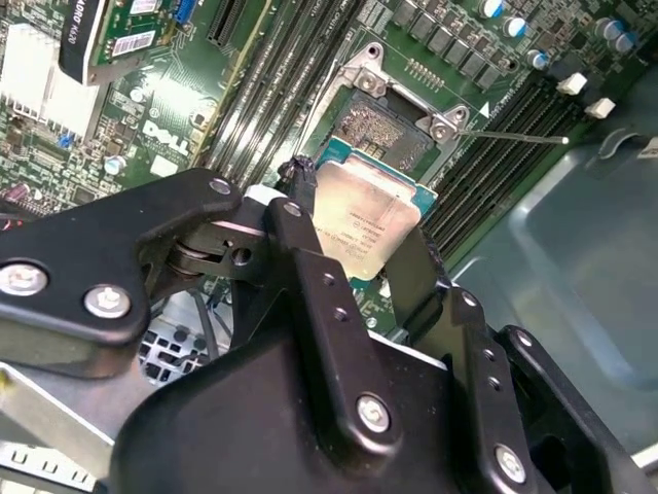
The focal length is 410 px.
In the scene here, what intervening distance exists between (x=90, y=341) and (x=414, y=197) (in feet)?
0.38

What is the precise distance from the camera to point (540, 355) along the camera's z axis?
108 mm

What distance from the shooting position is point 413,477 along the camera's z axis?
0.06 meters

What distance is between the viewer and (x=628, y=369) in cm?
14.2

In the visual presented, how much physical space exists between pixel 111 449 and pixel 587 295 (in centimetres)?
18.4

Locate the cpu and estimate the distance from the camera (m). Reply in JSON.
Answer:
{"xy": [365, 218], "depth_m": 0.150}

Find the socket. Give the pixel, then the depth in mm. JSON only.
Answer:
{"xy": [387, 129], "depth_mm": 218}

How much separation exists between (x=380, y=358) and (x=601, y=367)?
116mm

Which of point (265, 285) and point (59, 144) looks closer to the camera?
point (265, 285)

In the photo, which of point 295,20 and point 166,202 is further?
point 295,20

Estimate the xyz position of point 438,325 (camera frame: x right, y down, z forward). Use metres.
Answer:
(0.031, 0.023, 0.114)

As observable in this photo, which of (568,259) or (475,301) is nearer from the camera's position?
(475,301)

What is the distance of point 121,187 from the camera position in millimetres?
244

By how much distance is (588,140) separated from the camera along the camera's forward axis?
21.7cm

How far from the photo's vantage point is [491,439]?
6.9 cm

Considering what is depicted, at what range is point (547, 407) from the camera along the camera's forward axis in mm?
96

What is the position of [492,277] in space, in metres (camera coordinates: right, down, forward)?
(0.095, 0.019, 0.233)

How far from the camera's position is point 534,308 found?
0.20 m
